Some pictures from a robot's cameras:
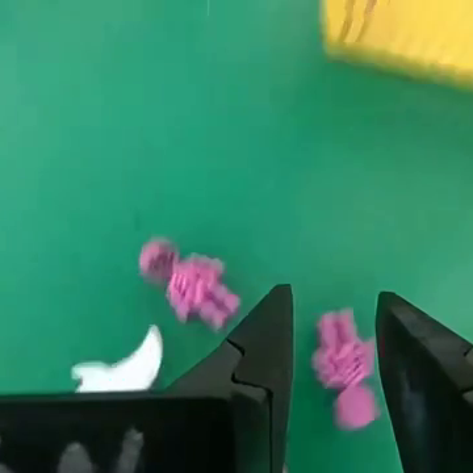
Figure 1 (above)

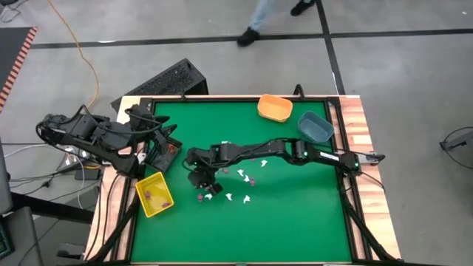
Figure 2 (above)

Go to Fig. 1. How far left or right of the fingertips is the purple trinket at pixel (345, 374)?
Right 0.006 metres.

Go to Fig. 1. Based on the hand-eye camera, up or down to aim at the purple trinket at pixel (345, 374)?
Down.

